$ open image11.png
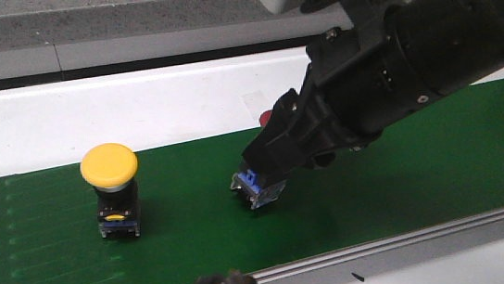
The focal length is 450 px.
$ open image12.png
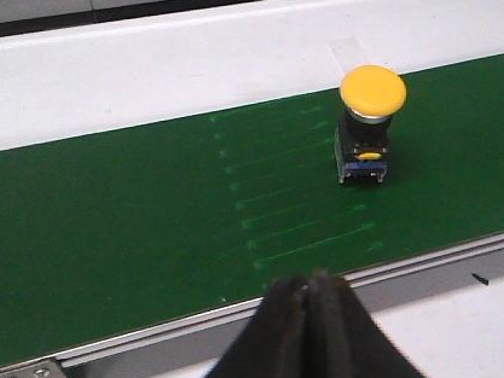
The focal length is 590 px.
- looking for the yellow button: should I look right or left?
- right
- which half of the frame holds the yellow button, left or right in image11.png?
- left
